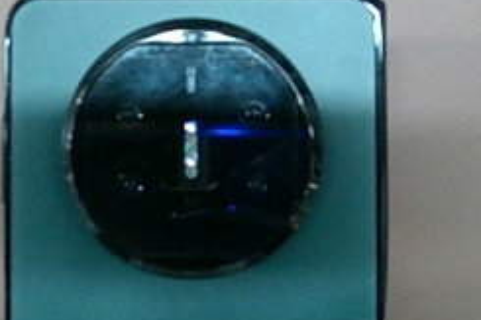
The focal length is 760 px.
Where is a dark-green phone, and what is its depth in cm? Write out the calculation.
Pixel: (191, 242)
Endpoints: (6, 264), (383, 264)
Size in pixels = 383 - 6 = 377 px
True size ≈ 6.8 cm
Distance from the camera = focal length * true size / size in pixels = 760 * 6.8 / 377 = 13.7 cm
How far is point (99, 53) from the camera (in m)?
0.14
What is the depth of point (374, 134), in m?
0.14
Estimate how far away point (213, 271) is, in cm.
12.9
